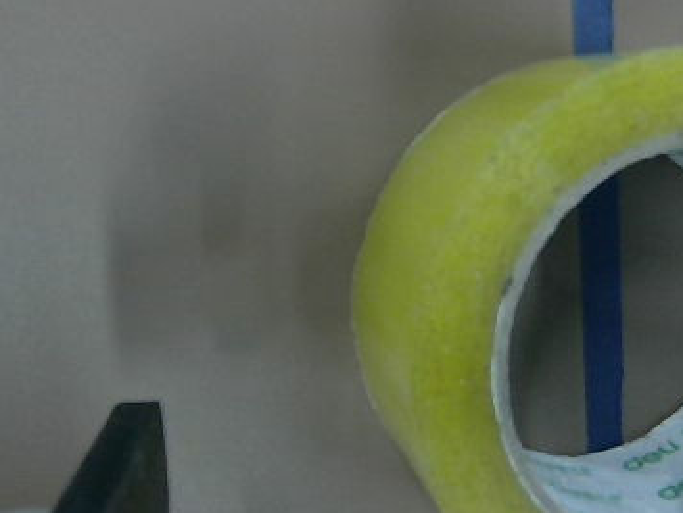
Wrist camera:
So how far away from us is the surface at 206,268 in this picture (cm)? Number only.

18.9

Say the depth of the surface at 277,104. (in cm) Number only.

18.6

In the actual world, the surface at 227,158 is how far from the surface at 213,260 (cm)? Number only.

2.1

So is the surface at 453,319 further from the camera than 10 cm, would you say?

Yes

